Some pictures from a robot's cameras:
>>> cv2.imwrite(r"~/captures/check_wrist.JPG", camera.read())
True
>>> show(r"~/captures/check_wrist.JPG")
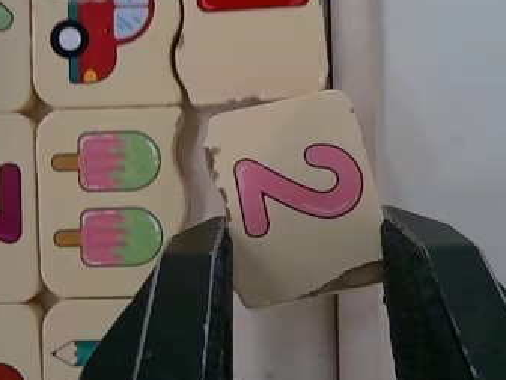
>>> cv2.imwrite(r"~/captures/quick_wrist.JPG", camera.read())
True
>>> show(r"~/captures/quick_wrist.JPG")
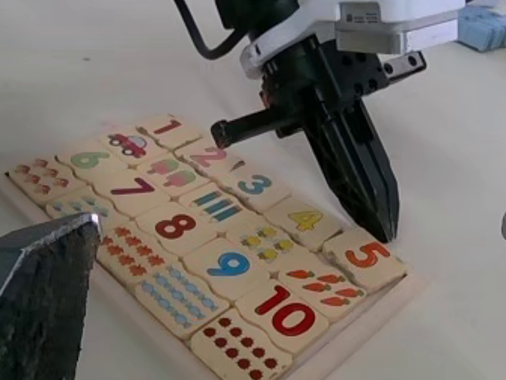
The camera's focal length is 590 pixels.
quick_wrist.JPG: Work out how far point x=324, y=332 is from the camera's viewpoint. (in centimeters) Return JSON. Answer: {"value_cm": 25.1}
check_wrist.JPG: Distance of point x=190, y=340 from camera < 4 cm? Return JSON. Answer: {"value": false}
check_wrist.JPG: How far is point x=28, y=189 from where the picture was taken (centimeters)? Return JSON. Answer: {"value_cm": 10.9}
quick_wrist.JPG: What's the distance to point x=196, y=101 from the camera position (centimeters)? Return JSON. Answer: {"value_cm": 40.5}
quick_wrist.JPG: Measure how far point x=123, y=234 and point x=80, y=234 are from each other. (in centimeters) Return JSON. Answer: {"value_cm": 19.3}
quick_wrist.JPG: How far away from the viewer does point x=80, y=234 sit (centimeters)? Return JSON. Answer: {"value_cm": 9.4}
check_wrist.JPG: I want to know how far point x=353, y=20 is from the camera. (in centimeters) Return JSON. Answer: {"value_cm": 11.1}
